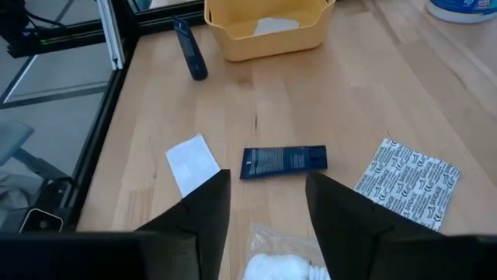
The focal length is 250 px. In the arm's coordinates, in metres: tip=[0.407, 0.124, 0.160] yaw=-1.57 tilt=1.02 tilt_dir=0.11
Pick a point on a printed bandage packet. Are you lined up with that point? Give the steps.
Printed bandage packet: pixel (408, 181)
Going straight down, the gripper lands at: (287, 259)
Error right in the image ≈ 0.137 m
Error up in the image ≈ 0.079 m
Image right, in the arm's axes = (cos(yaw), sin(yaw)) = (cos(-1.57), sin(-1.57)) = (0.001, -1.000)
Image up, in the arm's axes = (-sin(yaw), cos(yaw)) = (1.000, 0.001)
Move = error right × image right + error up × image up = 0.137 × (0.001, -1.000) + 0.079 × (1.000, 0.001) = (0.079, -0.137) m
Goal = tip + move = (0.407, 0.124) + (0.079, -0.137) = (0.486, -0.013) m
Distance to move = √(0.079² + (-0.137)²) = 0.158 m
Lined up (within 0.02 m)? 0.158 ≥ 0.02, so no
